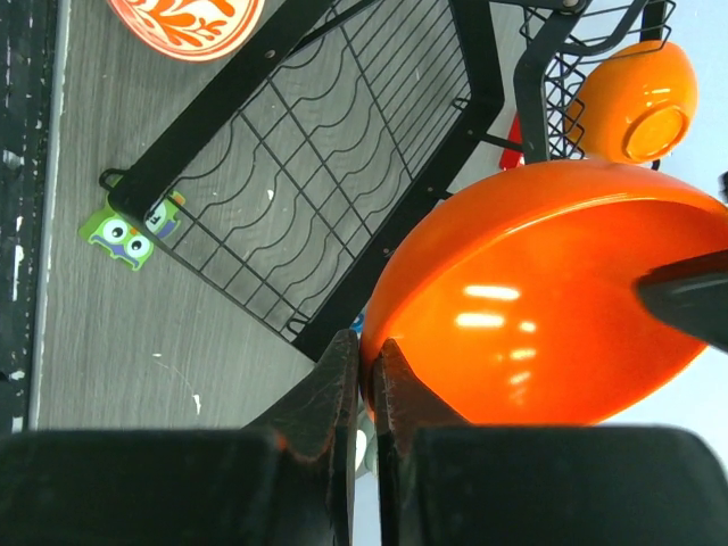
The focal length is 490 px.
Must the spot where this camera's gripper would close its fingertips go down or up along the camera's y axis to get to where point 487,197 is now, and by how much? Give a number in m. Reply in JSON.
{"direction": "up", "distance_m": 0.038}

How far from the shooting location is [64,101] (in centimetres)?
32.7

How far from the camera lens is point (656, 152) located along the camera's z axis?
437 millimetres

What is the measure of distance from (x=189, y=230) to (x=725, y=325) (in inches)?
14.70

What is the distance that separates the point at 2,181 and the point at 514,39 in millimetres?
663

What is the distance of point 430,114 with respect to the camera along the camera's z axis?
0.60m

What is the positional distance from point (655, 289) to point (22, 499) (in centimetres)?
14.9

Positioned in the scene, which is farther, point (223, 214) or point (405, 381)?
point (223, 214)

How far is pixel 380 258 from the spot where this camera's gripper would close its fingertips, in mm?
436

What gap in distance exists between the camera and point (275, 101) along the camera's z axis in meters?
0.43

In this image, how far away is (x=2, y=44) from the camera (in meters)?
0.29

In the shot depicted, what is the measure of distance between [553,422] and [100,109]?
34.6 cm

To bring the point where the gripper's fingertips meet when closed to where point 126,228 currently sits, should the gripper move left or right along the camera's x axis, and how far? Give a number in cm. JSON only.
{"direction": "left", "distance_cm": 17.9}

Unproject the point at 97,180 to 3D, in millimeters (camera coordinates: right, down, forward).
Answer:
(-194, -67, 361)

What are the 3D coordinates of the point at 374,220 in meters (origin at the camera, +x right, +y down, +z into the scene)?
(0.014, -0.064, 0.596)

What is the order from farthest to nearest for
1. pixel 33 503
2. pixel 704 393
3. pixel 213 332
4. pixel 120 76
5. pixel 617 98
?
pixel 704 393, pixel 213 332, pixel 617 98, pixel 120 76, pixel 33 503

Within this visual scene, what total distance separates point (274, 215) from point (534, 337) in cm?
34.2

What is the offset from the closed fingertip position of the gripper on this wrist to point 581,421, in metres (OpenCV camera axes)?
(0.079, 0.034, 0.027)

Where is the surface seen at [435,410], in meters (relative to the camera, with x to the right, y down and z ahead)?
(0.012, 0.024, 0.085)

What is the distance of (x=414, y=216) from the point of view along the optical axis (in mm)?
594

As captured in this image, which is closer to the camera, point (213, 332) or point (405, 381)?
point (405, 381)

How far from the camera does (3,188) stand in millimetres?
319

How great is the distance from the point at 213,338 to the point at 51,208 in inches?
8.03

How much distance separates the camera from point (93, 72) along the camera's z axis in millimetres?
333

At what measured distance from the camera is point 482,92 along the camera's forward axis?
63.8 cm

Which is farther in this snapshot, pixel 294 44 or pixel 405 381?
pixel 294 44

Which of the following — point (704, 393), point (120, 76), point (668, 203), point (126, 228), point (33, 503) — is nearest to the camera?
point (33, 503)
